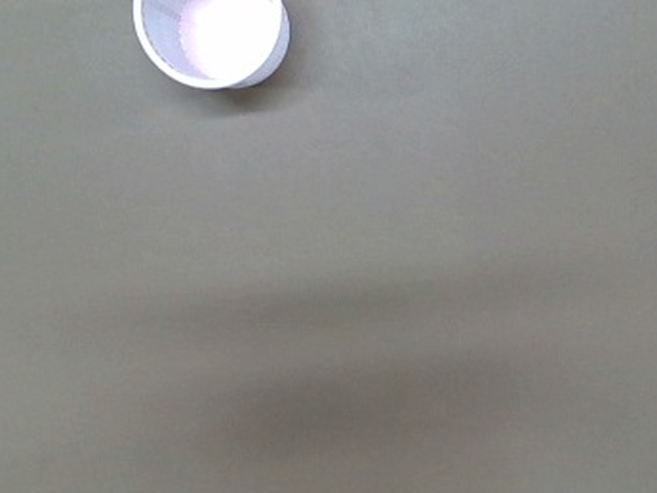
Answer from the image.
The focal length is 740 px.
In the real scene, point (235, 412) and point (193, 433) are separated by 0.04 metres, point to point.
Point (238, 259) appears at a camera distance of 0.57 metres.
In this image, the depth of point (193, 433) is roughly 0.60 metres.
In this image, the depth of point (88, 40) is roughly 0.55 metres.
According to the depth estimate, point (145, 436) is 0.60 metres from the camera.
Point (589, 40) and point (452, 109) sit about 0.11 metres from each other.
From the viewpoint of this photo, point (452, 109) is 0.55 metres away.
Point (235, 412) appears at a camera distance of 0.60 metres.
